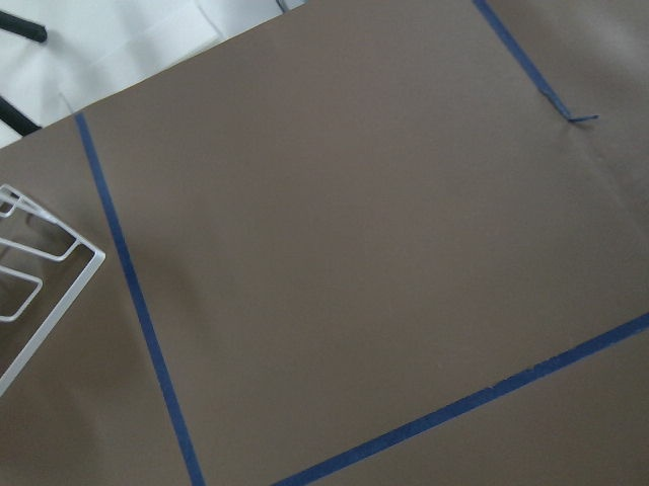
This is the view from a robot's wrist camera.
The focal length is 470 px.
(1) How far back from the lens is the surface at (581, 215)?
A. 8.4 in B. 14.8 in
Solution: B.
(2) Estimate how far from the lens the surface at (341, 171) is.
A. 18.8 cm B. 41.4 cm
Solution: B.
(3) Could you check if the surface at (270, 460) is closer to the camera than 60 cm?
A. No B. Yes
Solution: B.
